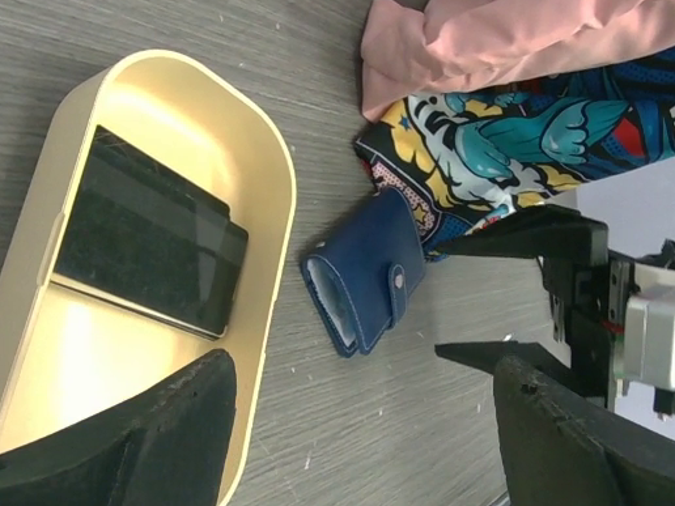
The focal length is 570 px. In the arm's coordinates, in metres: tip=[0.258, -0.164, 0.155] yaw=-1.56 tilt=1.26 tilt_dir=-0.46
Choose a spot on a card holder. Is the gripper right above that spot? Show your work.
Card holder: at (365, 266)
Going straight down, the gripper lands at: (89, 367)
Offset right in the image ≈ 0.159 m
Offset up in the image ≈ 0.064 m
Image right, in the arm's axes = (cos(yaw), sin(yaw)) = (cos(-1.56), sin(-1.56)) = (0.011, -1.000)
Image up, in the arm's axes = (-sin(yaw), cos(yaw)) = (1.000, 0.011)
Move = offset right × image right + offset up × image up = 0.159 × (0.011, -1.000) + 0.064 × (1.000, 0.011) = (0.066, -0.158) m
Goal = tip + move = (0.258, -0.164) + (0.066, -0.158) = (0.324, -0.322) m
Distance to move = √(0.066² + (-0.158)²) = 0.171 m
Lined up (within 0.02 m)? 0.171 ≥ 0.02, so no
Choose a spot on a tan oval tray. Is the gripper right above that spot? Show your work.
Tan oval tray: at (72, 353)
Going straight down, the gripper lands at: (89, 367)
Offset right in the image ≈ -0.008 m
Offset up in the image ≈ 0.005 m
Image right, in the arm's axes = (cos(yaw), sin(yaw)) = (cos(-1.56), sin(-1.56)) = (0.011, -1.000)
Image up, in the arm's axes = (-sin(yaw), cos(yaw)) = (1.000, 0.011)
Move = offset right × image right + offset up × image up = -0.008 × (0.011, -1.000) + 0.005 × (1.000, 0.011) = (0.005, 0.008) m
Goal = tip + move = (0.258, -0.164) + (0.005, 0.008) = (0.263, -0.156) m
Distance to move = √(0.005² + 0.008²) = 0.009 m
Lined up (within 0.02 m)? 0.009 < 0.02, so yes
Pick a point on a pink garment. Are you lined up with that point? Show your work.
Pink garment: at (504, 30)
Going straight down, the gripper lands at: (89, 367)
Offset right in the image ≈ 0.152 m
Offset up in the image ≈ 0.183 m
Image right, in the arm's axes = (cos(yaw), sin(yaw)) = (cos(-1.56), sin(-1.56)) = (0.011, -1.000)
Image up, in the arm's axes = (-sin(yaw), cos(yaw)) = (1.000, 0.011)
Move = offset right × image right + offset up × image up = 0.152 × (0.011, -1.000) + 0.183 × (1.000, 0.011) = (0.185, -0.150) m
Goal = tip + move = (0.258, -0.164) + (0.185, -0.150) = (0.443, -0.314) m
Distance to move = √(0.185² + (-0.150)²) = 0.238 m
Lined up (within 0.02 m)? 0.238 ≥ 0.02, so no
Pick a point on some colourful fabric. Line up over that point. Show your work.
Colourful fabric: at (480, 151)
Going straight down, the gripper lands at: (89, 367)
Offset right in the image ≈ 0.275 m
Offset up in the image ≈ 0.172 m
Image right, in the arm's axes = (cos(yaw), sin(yaw)) = (cos(-1.56), sin(-1.56)) = (0.011, -1.000)
Image up, in the arm's axes = (-sin(yaw), cos(yaw)) = (1.000, 0.011)
Move = offset right × image right + offset up × image up = 0.275 × (0.011, -1.000) + 0.172 × (1.000, 0.011) = (0.175, -0.273) m
Goal = tip + move = (0.258, -0.164) + (0.175, -0.273) = (0.433, -0.437) m
Distance to move = √(0.175² + (-0.273)²) = 0.324 m
Lined up already (within 0.02 m)? 0.324 ≥ 0.02, so no
